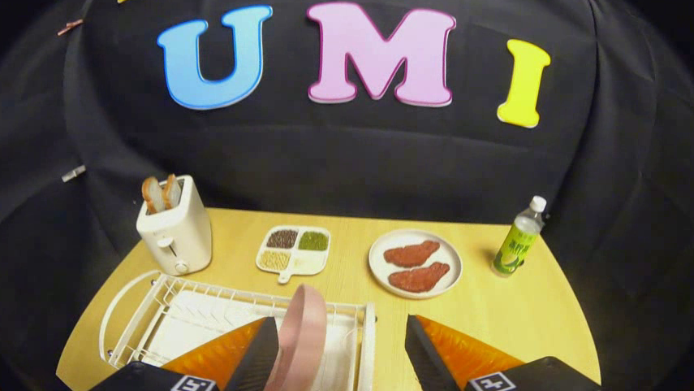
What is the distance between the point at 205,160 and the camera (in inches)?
27.02

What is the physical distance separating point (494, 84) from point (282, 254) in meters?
0.719

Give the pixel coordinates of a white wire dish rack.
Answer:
(161,310)

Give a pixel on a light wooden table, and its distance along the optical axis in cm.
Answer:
(519,317), 38.7 cm

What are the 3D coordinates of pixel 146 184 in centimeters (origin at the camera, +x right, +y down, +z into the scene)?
(-42.1, -3.7, 44.5)

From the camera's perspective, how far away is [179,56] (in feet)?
1.647

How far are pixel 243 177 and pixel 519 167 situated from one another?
2.726 feet

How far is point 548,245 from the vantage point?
0.845 meters

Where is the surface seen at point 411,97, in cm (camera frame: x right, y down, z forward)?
(15.5, -27.7, 59.7)

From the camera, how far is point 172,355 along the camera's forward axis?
294mm

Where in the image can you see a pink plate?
[299,350]

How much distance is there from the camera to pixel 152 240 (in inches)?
15.99

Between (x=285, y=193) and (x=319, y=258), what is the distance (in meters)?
0.289

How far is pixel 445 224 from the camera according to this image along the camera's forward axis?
66.2 cm

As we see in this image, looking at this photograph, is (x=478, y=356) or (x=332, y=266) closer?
(x=478, y=356)

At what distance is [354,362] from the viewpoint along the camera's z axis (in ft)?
1.065

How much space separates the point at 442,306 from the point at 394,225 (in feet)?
0.902

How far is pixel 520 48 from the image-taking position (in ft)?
1.645

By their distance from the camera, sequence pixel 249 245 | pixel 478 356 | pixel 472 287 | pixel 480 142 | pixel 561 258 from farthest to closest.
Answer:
pixel 561 258 > pixel 480 142 > pixel 249 245 > pixel 472 287 > pixel 478 356

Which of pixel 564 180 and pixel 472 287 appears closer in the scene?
pixel 472 287
